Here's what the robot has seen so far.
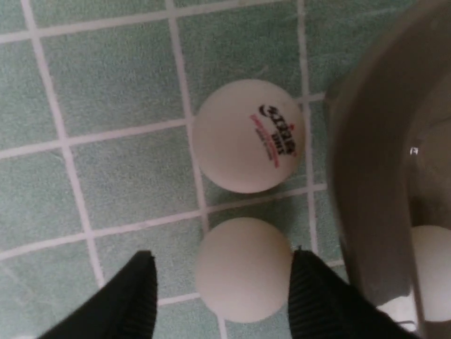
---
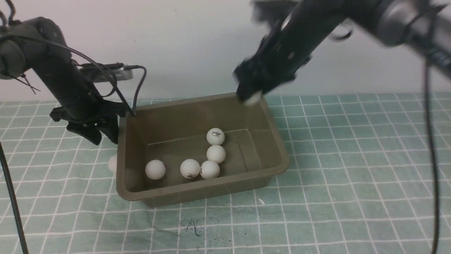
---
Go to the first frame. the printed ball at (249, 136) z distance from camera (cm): 13.1
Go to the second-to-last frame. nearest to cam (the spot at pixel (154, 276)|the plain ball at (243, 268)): spot at pixel (154, 276)
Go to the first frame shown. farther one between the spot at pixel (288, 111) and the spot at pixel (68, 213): spot at pixel (68, 213)
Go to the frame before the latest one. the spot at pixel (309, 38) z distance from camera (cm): 16.2
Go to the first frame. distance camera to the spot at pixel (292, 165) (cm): 13.9
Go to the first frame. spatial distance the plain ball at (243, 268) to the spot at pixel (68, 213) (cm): 7.2
